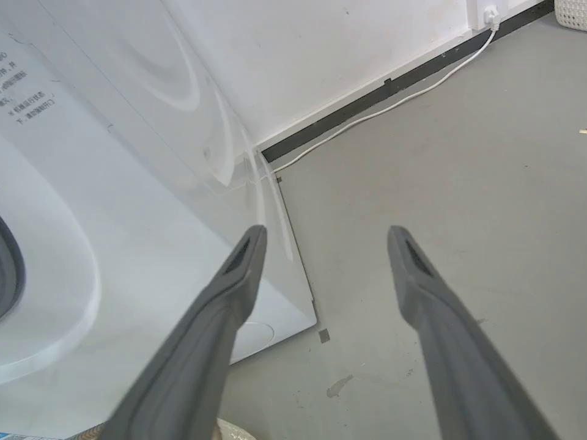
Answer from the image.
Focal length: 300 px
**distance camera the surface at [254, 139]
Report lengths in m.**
About 0.85 m.

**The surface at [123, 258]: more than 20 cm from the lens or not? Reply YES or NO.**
YES.

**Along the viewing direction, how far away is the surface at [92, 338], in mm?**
About 372 mm.

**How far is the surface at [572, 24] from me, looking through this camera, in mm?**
About 666 mm.

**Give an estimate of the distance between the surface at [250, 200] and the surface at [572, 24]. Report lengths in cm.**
About 93 cm.

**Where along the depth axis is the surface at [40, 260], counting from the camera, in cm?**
About 31 cm.

